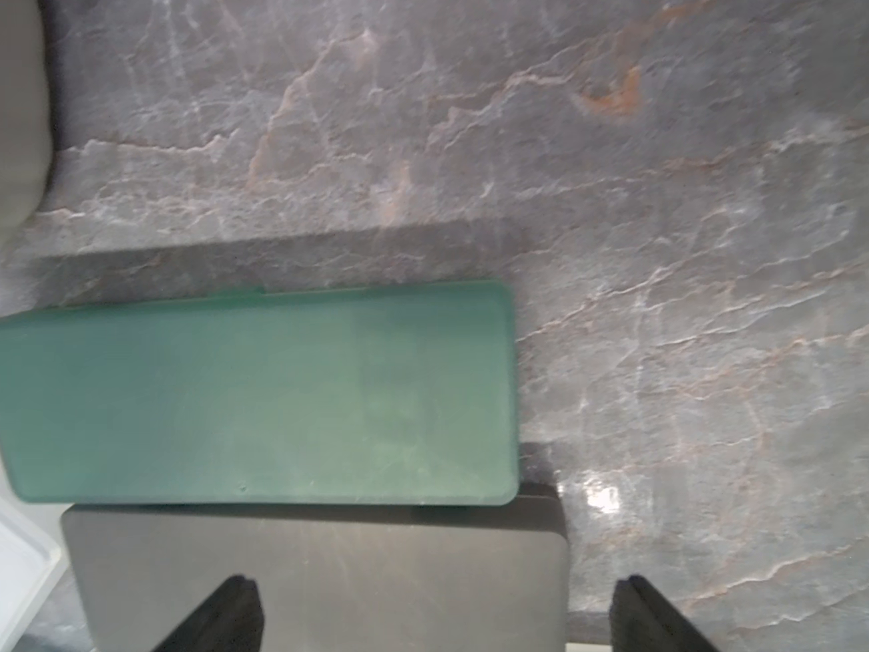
Query: For horizontal centring in the photo, must the green case seen at <258, 399> travel left or right? Return JSON.
Result: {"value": "right"}
Query: On screen, relative to the charcoal case seen at <322, 586>, is the green case seen at <258, 399> up or down? Return JSON.
Result: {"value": "up"}
Query: Judging by the photo, are the gripper fingertips left of the charcoal case seen at <322, 586> or right of it? Return JSON.
Result: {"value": "right"}
Query: Moving the gripper 3 cm ahead, are its fingertips left short of the green case seen at <258, 399>? Return JSON.
Result: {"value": true}
